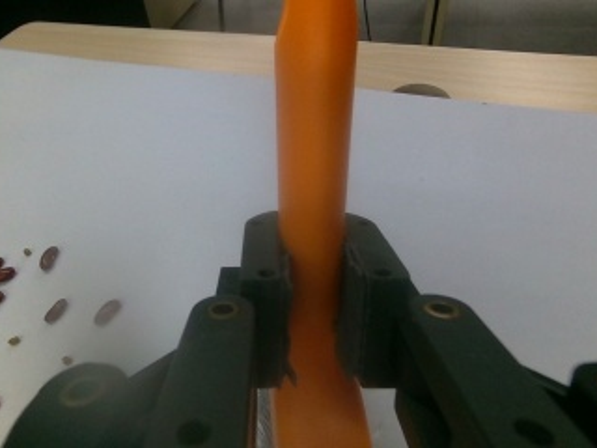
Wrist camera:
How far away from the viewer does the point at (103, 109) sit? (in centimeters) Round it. About 34 cm.
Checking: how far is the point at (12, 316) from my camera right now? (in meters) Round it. About 0.22 m.
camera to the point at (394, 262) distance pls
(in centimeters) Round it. Depth: 8 cm.
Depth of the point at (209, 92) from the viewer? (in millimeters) Roughly 341 mm from the viewpoint.
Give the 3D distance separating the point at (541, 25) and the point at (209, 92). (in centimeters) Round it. About 138 cm apart.
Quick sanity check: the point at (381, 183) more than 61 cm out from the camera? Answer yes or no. No
